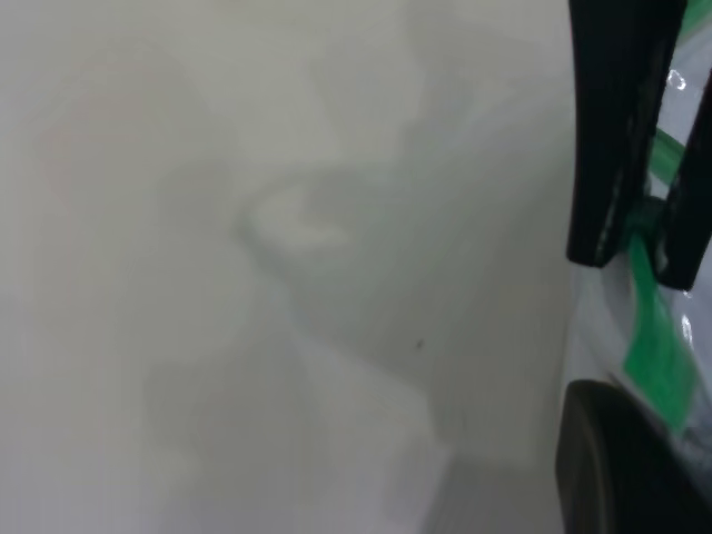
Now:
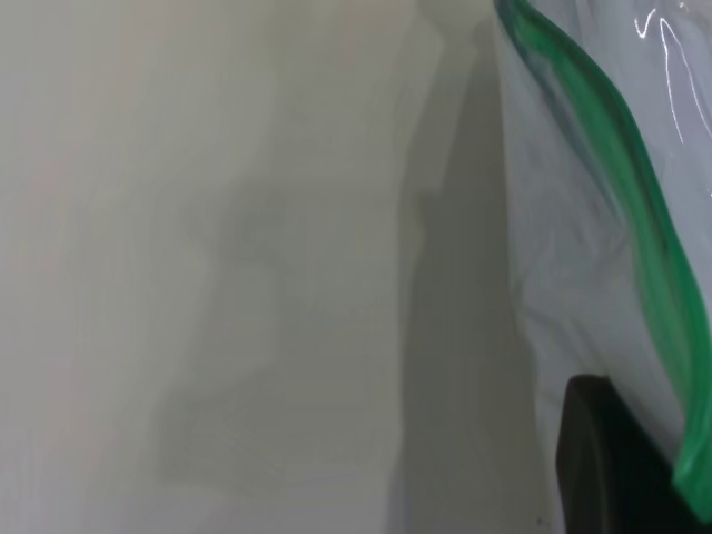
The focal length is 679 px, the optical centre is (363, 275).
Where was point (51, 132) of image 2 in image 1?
out of view
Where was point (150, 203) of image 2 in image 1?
out of view
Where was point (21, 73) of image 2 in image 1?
out of view
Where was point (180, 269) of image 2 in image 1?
out of view
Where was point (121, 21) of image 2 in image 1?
out of view
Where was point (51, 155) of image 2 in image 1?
out of view
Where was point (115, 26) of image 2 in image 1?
out of view
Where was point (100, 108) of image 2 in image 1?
out of view
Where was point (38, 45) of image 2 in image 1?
out of view
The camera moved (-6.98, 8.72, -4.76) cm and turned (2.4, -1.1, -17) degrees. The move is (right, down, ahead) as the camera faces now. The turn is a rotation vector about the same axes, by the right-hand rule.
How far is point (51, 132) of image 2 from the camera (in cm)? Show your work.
Match in image 1: out of view, so can't triangulate
Depth by eye ≈ 27.0 cm
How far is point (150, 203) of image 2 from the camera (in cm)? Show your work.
Match in image 1: out of view, so can't triangulate
Depth by eye ≈ 26.0 cm
